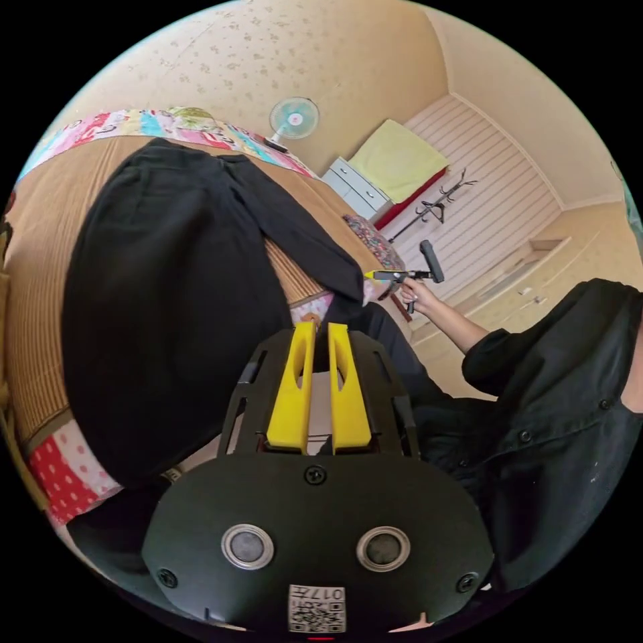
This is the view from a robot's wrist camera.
[request] How distant is pixel [384, 441] from pixel [204, 429] in cm?
[reply] 23 centimeters.
[request] I want to know how far pixel [384, 441] is from the camera. Measure in cm.
[reply] 6 centimeters.
[request] Can you tell if pixel [359, 397] is closer to the camera than pixel [350, 165]? Write 1 for yes and 0 for no.
[reply] 1
[request] At what distance from the camera does pixel [412, 203] appear in cm?
[reply] 204 centimeters.
